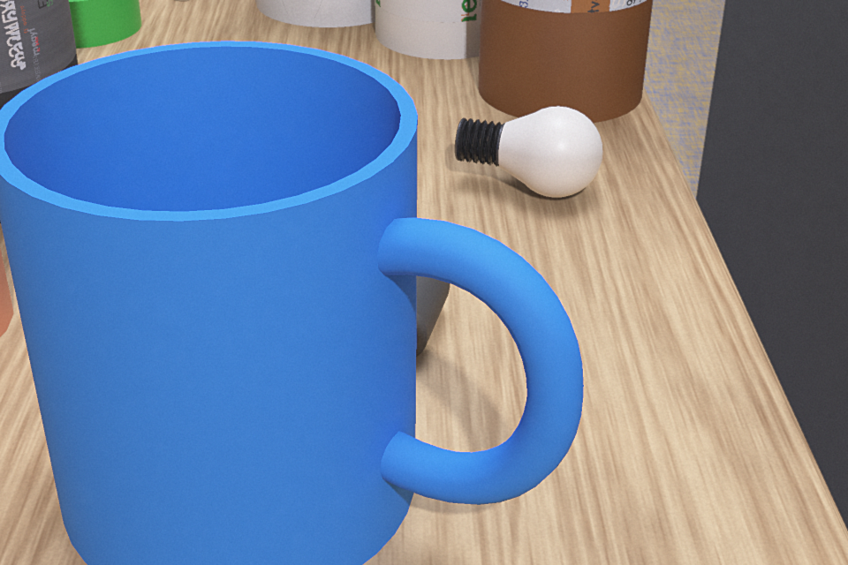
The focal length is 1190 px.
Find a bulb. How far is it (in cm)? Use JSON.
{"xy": [536, 149], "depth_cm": 35.1}
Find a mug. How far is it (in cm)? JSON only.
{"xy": [252, 312], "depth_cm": 19.2}
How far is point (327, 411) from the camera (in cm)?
20.9
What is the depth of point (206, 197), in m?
0.259
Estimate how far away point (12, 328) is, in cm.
30.4
